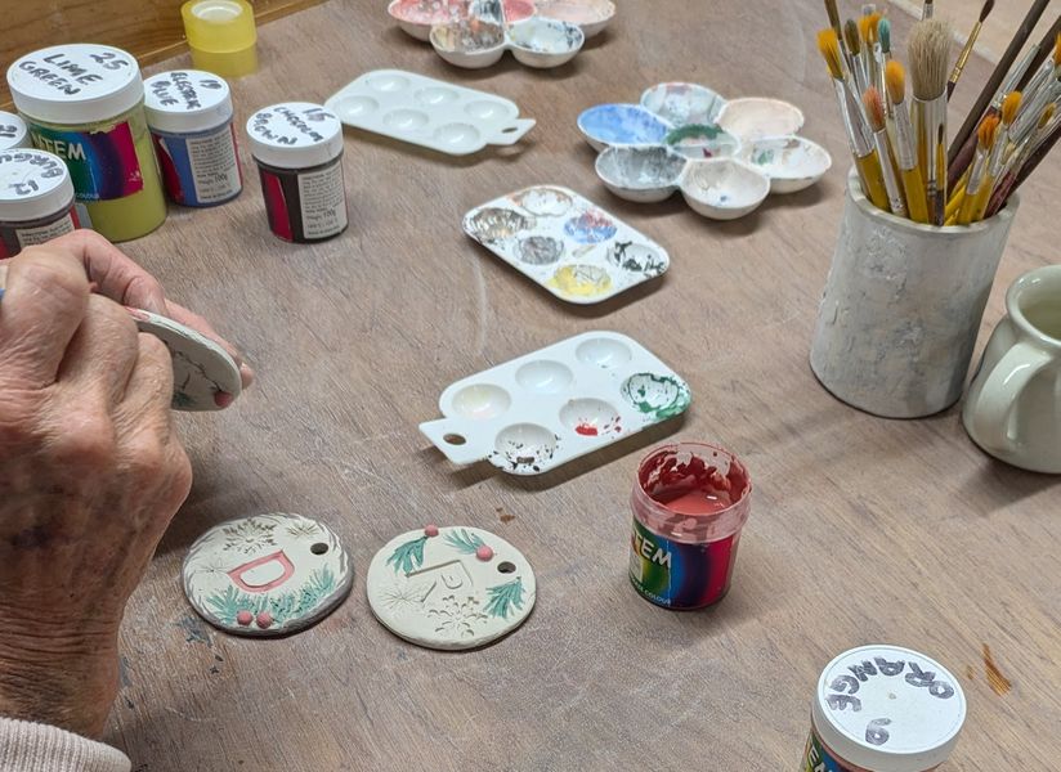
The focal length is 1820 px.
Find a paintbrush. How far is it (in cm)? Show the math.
Position in the image: (930, 107)
Edge pixels: (930, 19), (935, 223)
Span in pixels = √((935 - 930)² + (223 - 19)²) = 204 px
Physical span ≈ 10.9 cm
Depth = focal length × physical span / span in pixels = 1820 × 10.9 / 204 = 97.2 cm
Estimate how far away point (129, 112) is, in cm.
117.6
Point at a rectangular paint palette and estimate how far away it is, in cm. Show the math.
Position in the image: (556, 404)
Edge pixels: (425, 435), (677, 376)
Span in pixels = √((677 - 425)² + (435 - 376)²) = 259 px
Physical span ≈ 15.6 cm
Depth = focal length × physical span / span in pixels = 1820 × 15.6 / 259 = 109.6 cm
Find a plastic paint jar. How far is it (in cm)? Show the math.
Position in the image: (686, 524)
Edge pixels: (674, 607), (699, 443)
Span in pixels = √((699 - 674)² + (607 - 443)²) = 166 px
Physical span ≈ 8.9 cm
Depth = focal length × physical span / span in pixels = 1820 × 8.9 / 166 = 97.6 cm
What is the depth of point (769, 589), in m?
0.990
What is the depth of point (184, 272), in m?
1.213
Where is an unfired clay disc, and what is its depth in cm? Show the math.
Position in the image: (267, 574)
Edge pixels: (184, 580), (350, 568)
Span in pixels = √((350 - 184)² + (580 - 568)²) = 166 px
Physical span ≈ 9.0 cm
Depth = focal length × physical span / span in pixels = 1820 × 9.0 / 166 = 98.7 cm
